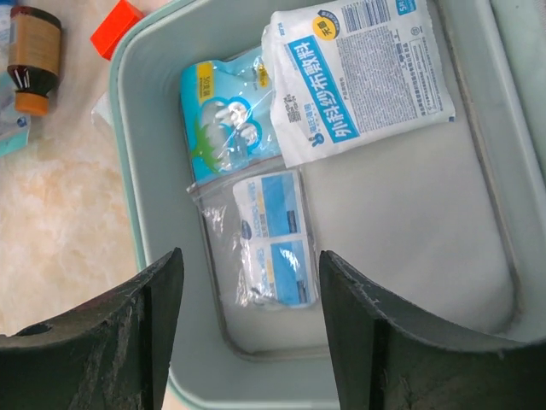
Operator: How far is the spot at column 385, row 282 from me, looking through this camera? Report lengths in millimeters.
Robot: 258 millimeters
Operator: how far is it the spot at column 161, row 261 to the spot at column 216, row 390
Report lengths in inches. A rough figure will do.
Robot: 6 inches
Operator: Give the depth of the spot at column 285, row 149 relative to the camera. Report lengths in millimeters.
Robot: 253 millimeters
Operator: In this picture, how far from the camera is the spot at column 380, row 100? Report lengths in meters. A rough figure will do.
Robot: 0.24 meters
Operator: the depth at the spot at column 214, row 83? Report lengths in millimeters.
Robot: 280 millimeters
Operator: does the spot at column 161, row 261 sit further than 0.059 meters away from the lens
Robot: yes
